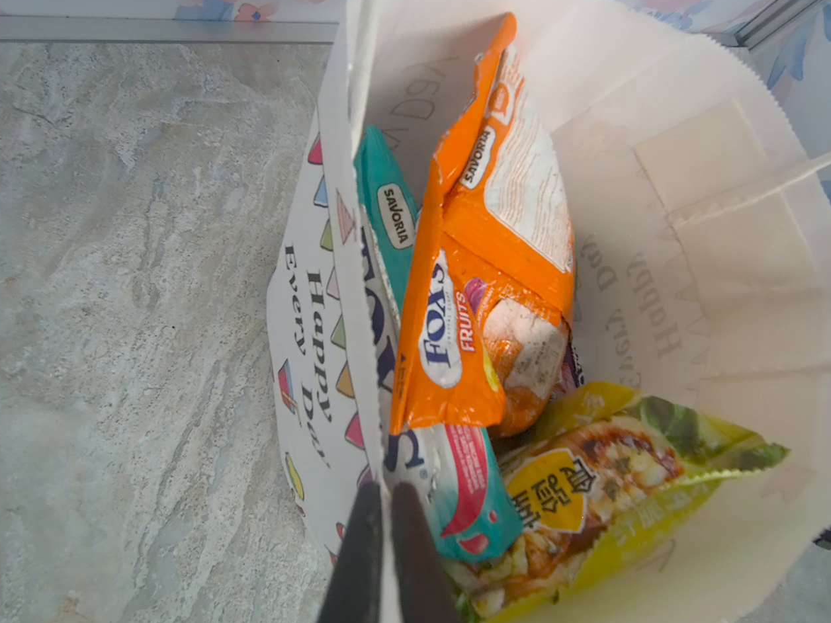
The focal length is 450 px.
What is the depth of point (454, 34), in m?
0.154
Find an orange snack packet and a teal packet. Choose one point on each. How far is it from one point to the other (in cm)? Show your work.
Orange snack packet: at (493, 227), depth ≈ 16.0 cm
Teal packet: at (450, 467), depth ≈ 13.4 cm
Gap in the image plane ≈ 7.1 cm
Depth gap = 16.0 - 13.4 = 2.6 cm
Total distance = sqrt(gap in the image plane^2 + depth gap^2) = sqrt(7.1^2 + 2.6^2) = 7.6 cm
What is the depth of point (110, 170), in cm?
34.3
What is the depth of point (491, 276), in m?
0.168
